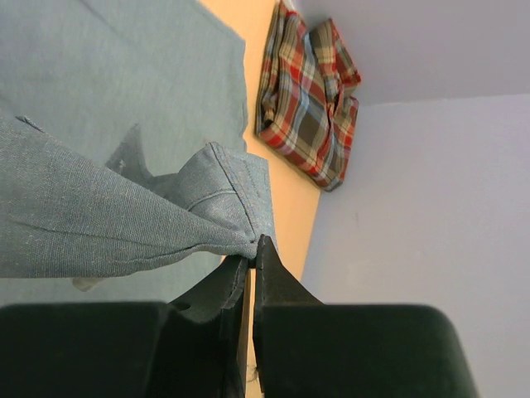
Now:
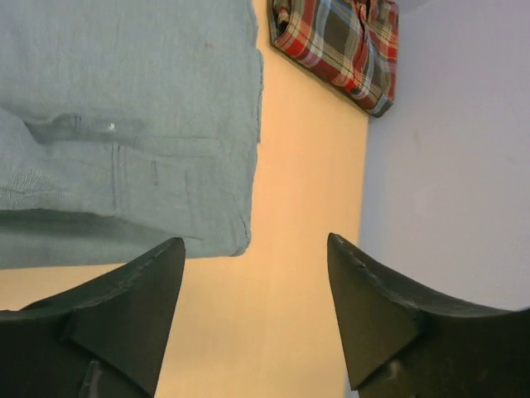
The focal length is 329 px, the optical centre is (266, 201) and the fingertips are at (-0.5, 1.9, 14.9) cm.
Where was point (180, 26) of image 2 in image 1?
[186, 125]
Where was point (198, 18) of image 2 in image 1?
[201, 118]
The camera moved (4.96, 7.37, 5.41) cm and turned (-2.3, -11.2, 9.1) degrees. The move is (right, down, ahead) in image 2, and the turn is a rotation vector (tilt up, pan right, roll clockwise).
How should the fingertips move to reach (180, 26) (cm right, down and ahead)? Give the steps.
Match in image 1: (186, 125)
Lens distortion: small
Without the rotation = (186, 125) rotated by (2.3, 11.2, -9.1) degrees = (239, 122)
Parallax in y = 122 − 26 = 96 px
Pixels from centre = 122 − 201 = -79 px
Depth = (focal length × move down − pixels from centre × move ahead) ÷ parallax = (329 × 7.37 − (-79) × 5.41) ÷ 96 = (2424.73 − (-427.39)) ÷ 96 = 2852.12 ÷ 96 = 29.7 cm
Right of the camera ≈ -7.9 cm
Down from the camera ≈ -15.9 cm
Offset = (right, down, depth) − fingertips = (-7.9, -15.9, 29.7) − (-0.5, 1.9, 14.9) = (-7.4, -17.8, 14.8) cm
If I closed now, would that point be between the fingertips? no
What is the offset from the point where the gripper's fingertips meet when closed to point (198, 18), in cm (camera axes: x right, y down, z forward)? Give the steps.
Match in image 1: (201, 118)
Lens distortion: small
Without the rotation = (201, 118) rotated by (2.3, 11.2, -9.1) degrees = (252, 112)
Parallax in y = 112 − 18 = 94 px
Pixels from centre = 112 − 201 = -89 px
Depth = (focal length × move down − pixels from centre × move ahead) ÷ parallax = (329 × 7.37 − (-89) × 5.41) ÷ 94 = (2424.73 − (-481.49)) ÷ 94 = 2906.22 ÷ 94 = 30.9 cm
Right of the camera ≈ -6.5 cm
Down from the camera ≈ -17.4 cm
Offset = (right, down, depth) − fingertips = (-6.5, -17.4, 30.9) − (-0.5, 1.9, 14.9) = (-6.0, -19.3, 16.0) cm
If I closed now, would that point be between the fingertips? no
